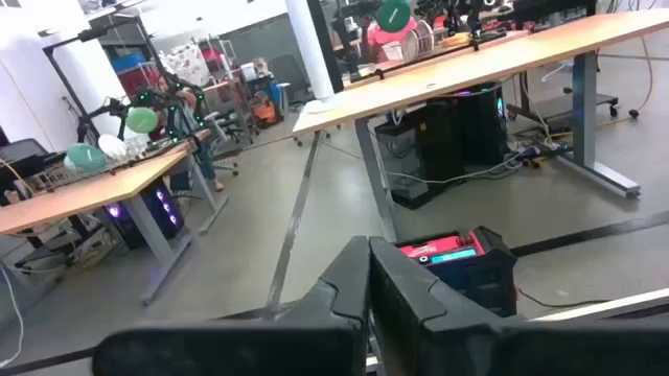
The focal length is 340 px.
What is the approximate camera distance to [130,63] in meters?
3.477

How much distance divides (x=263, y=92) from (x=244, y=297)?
135.84 inches

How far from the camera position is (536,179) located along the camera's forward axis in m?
2.069

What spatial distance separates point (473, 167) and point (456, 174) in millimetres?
179

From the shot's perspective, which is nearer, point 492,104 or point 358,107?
point 358,107

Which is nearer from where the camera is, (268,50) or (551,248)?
(551,248)

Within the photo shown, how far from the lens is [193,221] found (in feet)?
10.382

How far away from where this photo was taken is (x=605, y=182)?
1.830 meters

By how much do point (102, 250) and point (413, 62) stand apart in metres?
3.214

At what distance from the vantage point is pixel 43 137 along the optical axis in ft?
9.956

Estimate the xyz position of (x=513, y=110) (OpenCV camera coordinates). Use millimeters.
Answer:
(1500, -691, 2866)

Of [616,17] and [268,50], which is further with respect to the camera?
[268,50]

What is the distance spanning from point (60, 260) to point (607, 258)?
403.2 centimetres

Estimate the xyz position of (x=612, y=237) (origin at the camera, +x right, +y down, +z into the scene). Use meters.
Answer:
(1.210, 0.204, 1.478)

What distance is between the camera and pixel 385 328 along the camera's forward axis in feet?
0.269

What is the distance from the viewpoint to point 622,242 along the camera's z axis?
143.9 cm

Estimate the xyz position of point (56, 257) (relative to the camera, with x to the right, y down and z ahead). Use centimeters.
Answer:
(-258.4, 60.9, 308.6)

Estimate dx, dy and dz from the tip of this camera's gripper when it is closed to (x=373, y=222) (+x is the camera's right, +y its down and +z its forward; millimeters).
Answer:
(221, 183, 2060)

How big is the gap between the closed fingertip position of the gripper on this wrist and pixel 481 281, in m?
1.098

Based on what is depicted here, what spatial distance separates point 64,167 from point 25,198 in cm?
35.3

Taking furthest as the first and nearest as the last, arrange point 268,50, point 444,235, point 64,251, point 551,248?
point 268,50, point 64,251, point 551,248, point 444,235

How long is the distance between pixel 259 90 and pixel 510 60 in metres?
3.732

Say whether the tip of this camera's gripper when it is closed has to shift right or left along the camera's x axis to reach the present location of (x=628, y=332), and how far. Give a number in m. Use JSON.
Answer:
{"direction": "right", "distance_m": 0.020}

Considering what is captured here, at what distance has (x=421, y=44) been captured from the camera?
87.27 inches

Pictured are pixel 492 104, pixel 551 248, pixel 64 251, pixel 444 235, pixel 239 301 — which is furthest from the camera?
pixel 64 251

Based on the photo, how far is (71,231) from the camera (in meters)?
3.304

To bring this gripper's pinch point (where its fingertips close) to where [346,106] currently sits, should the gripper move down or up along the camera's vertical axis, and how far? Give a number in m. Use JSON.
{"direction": "up", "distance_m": 0.450}
